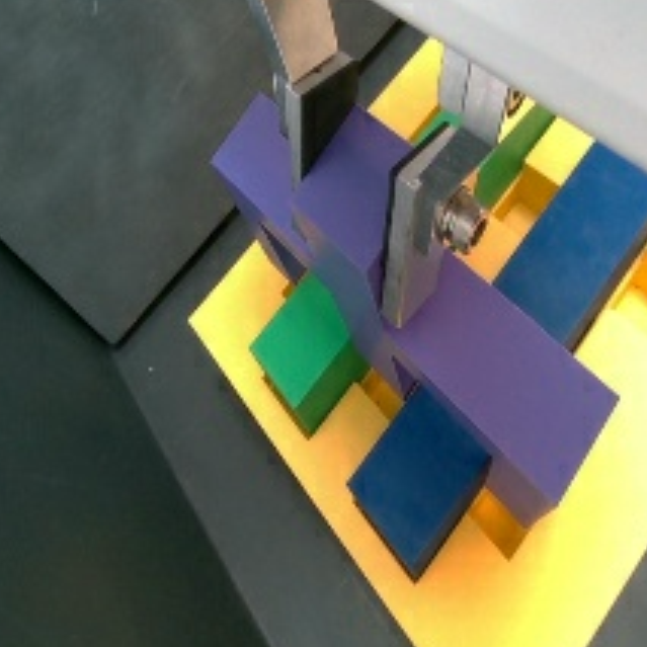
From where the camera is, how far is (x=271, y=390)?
26.1 centimetres

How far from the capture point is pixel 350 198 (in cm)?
14.7

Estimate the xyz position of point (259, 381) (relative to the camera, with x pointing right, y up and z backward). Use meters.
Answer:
(-0.035, -0.024, -0.259)

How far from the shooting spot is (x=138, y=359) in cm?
35.6

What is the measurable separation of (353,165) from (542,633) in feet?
0.507

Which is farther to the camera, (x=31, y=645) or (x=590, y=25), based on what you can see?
(x=31, y=645)

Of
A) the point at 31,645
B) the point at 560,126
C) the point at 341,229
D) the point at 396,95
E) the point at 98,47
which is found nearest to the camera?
the point at 341,229

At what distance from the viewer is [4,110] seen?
325 millimetres

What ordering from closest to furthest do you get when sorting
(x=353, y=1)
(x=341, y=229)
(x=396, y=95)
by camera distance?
(x=341, y=229) → (x=396, y=95) → (x=353, y=1)

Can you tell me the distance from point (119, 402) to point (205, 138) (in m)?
0.159

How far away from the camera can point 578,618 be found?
0.596 feet

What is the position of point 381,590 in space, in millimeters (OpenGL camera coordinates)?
(25, -88, -204)

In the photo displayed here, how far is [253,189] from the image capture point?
8.11 inches

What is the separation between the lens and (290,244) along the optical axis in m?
0.200

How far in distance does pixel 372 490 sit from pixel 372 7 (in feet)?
1.062

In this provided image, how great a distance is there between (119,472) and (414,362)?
19.2 centimetres

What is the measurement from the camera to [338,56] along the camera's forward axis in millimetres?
153

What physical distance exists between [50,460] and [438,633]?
19.6cm

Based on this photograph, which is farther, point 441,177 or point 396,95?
point 396,95

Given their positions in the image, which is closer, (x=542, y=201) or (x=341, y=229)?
(x=341, y=229)

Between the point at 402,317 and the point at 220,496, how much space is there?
0.192 metres

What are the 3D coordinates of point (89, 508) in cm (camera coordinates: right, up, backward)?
(-11.7, -6.9, -23.5)

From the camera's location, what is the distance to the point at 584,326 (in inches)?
8.69
